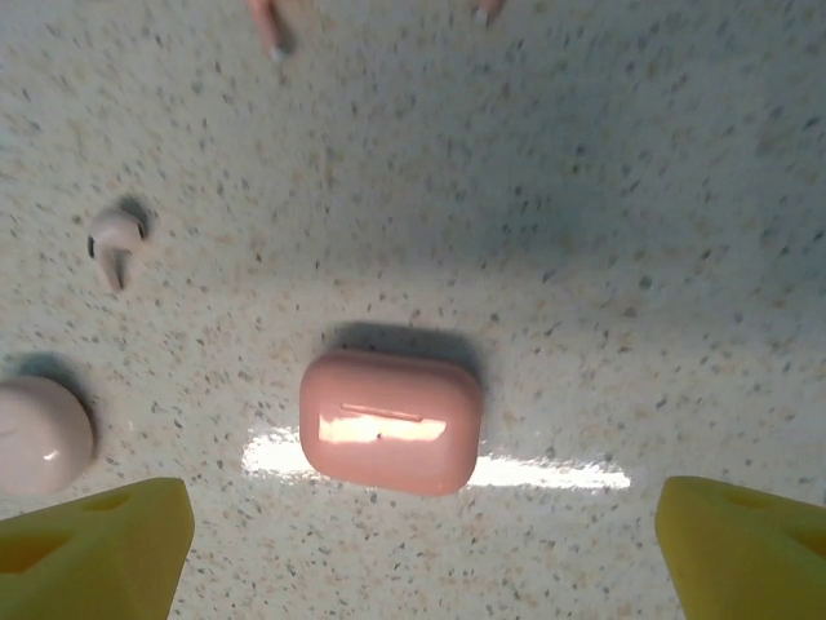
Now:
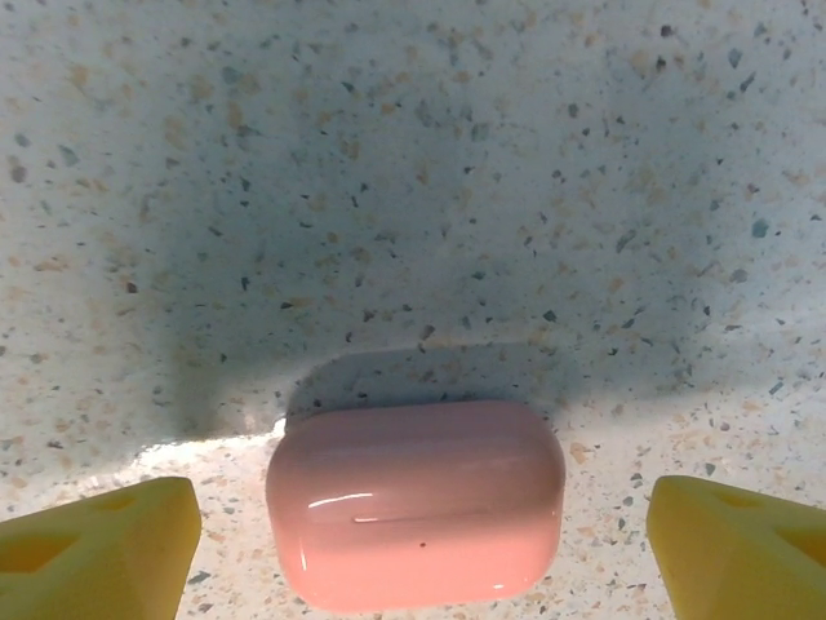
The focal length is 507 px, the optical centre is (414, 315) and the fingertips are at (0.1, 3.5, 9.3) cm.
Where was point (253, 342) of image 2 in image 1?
[315, 301]
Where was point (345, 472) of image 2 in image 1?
[343, 379]
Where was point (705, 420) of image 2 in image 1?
[604, 417]
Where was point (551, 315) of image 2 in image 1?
[495, 317]
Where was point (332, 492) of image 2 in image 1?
[333, 387]
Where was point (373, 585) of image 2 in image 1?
[346, 457]
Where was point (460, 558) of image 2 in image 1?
[400, 453]
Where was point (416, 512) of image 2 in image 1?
[377, 409]
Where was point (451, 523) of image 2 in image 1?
[397, 423]
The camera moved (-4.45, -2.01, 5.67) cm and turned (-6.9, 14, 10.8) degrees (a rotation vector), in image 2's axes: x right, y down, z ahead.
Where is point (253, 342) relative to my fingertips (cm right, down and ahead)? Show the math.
In image 1: (315, 301)
Lens distortion: small
Without the rotation = (315, 301) rotated by (6.9, -14, -10.8) degrees = (169, 269)
Disparity in x = 169 - 253 = -84 px
Pixels from centre = 169 - 414 = -245 px
Depth = (focal length * move right - pixels from centre * move ahead) / disparity = (507 * (-4.45) - (-245) * 5.67) / (-84) = (-2256.15 - (-1389.15)) / (-84) = -867 / (-84) = 10.3 cm
Right of the camera = (x - centre x) * depth / focal length = (253 - 414) * 10.3 / 507 = -3.3 cm
Down from the camera = (y - centre y) * depth / focal length = (342 - 315) * 10.3 / 507 = 0.5 cm
From the fingertips = (right, down, depth) - fingertips = (-3.3, 0.5, 10.3) - (0.1, 3.5, 9.3) = (-3.4, -3.0, 1.0) cm
If I closed now, would that point be between the fingertips? no
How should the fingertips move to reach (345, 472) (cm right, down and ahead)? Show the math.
In image 1: (343, 379)
Lens distortion: small
Without the rotation = (343, 379) rotated by (6.9, -14, -10.8) degrees = (220, 345)
Disparity in y = 345 - 472 = -127 px
Pixels from centre = 345 - 315 = 30 px
Depth = (focal length * move down - pixels from centre * move ahead) / disparity = (507 * (-2.01) - 30 * 5.67) / (-127) = (-1019.07 - 170.1) / (-127) = -1189.17 / (-127) = 9.4 cm
Right of the camera = (x - centre x) * depth / focal length = (345 - 414) * 9.4 / 507 = -1.3 cm
Down from the camera = (y - centre y) * depth / focal length = (472 - 315) * 9.4 / 507 = 2.9 cm
From the fingertips = (right, down, depth) - fingertips = (-1.3, 2.9, 9.4) - (0.1, 3.5, 9.3) = (-1.4, -0.6, 0.1) cm
If I closed now, would that point be between the fingertips? yes
